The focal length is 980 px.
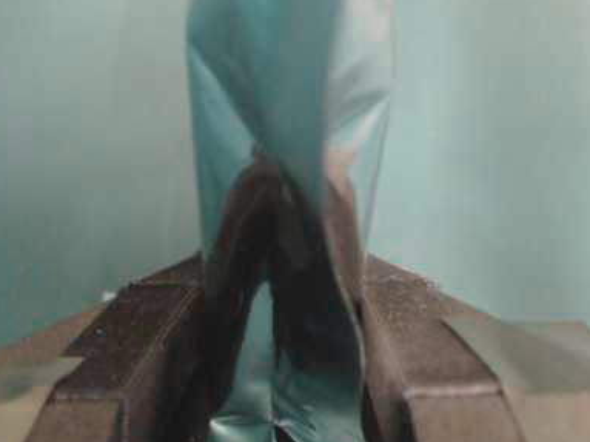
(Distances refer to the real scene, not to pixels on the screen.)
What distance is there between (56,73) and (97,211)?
27mm

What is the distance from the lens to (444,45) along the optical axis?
0.533 feet

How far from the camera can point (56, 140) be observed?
0.149m

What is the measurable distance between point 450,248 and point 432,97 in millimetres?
28

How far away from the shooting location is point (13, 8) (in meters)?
0.163

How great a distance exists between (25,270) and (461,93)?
7.3 centimetres

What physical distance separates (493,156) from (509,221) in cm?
1.2

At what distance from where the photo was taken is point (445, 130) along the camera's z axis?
15.4cm

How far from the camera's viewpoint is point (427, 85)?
0.519 feet

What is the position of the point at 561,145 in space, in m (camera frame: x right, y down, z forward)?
(0.041, -0.012, 0.152)

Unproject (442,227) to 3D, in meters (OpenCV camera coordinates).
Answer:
(0.022, 0.001, 0.145)

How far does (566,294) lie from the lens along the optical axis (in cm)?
13.8

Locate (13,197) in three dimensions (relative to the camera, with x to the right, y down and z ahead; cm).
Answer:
(-4.1, -0.3, 14.3)

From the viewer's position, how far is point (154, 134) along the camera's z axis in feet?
0.493

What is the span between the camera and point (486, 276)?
139 millimetres

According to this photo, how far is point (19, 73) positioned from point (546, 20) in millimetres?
87

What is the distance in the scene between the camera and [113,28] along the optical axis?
16.1cm
